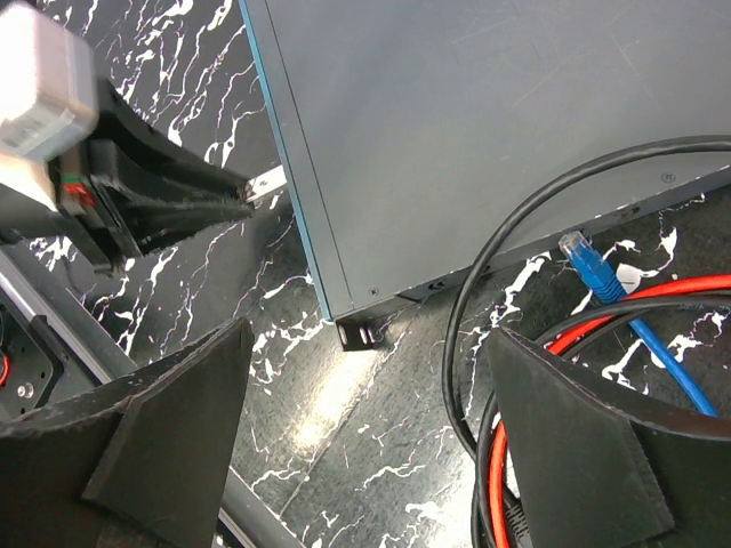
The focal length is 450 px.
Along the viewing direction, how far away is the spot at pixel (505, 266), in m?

Somewhere near 0.261 meters.

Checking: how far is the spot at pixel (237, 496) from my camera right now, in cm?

It's roughly 32.1 centimeters from the lens.

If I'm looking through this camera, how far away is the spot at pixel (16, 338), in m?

The camera is 0.424 meters from the spot at pixel (16, 338).

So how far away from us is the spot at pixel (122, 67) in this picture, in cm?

The spot at pixel (122, 67) sits about 43.3 centimeters away.

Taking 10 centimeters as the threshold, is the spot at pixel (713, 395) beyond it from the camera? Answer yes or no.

yes

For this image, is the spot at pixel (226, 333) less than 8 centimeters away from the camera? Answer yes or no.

no

